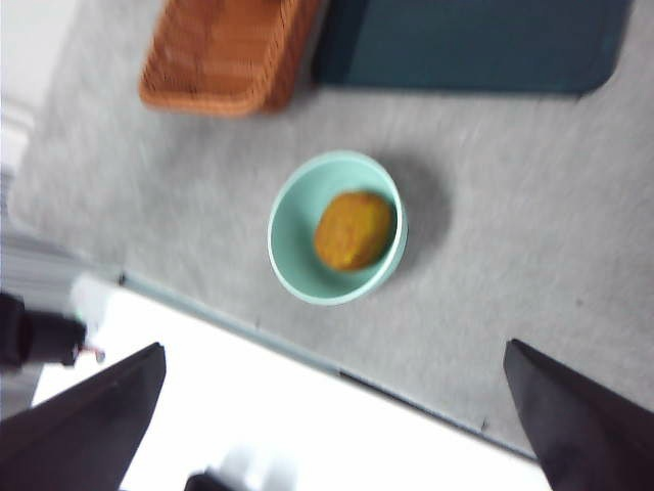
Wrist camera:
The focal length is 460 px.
Query: Give me the width of the yellowish fruit, please.
Result: 2.3 inches.
Query: Of the bowl and the basket, which one is farther from the camera?
Result: The basket.
